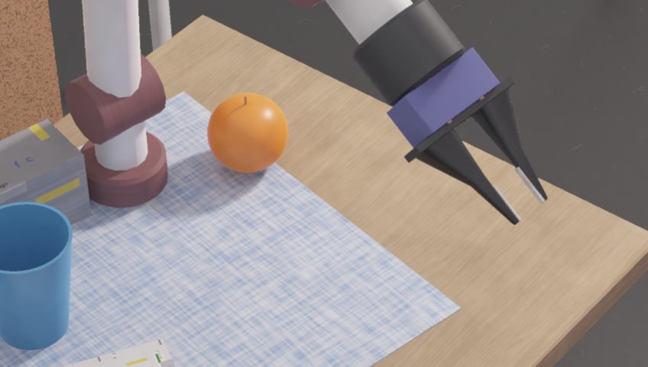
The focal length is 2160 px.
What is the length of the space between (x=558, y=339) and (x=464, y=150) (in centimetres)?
41.6

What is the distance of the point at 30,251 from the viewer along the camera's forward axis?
6.219 ft

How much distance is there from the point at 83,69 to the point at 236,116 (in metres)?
1.221

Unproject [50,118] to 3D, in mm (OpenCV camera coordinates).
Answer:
(-321, -76, 2531)

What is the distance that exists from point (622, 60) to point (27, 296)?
1.548m

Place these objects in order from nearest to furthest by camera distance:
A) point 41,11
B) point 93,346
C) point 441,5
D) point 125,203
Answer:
point 93,346, point 125,203, point 41,11, point 441,5

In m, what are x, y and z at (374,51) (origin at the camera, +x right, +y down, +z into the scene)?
(0.035, -0.092, 1.506)

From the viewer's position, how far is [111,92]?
194.1 centimetres

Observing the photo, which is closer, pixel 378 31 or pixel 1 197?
pixel 378 31

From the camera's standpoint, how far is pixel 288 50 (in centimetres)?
321.8

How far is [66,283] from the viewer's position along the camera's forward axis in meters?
1.854

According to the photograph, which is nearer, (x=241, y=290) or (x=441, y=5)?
(x=241, y=290)

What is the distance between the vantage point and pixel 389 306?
75.35 inches

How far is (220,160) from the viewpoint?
2.028 meters

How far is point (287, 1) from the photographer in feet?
10.854

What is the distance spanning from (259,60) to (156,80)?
0.236 meters

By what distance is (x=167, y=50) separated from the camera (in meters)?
2.196
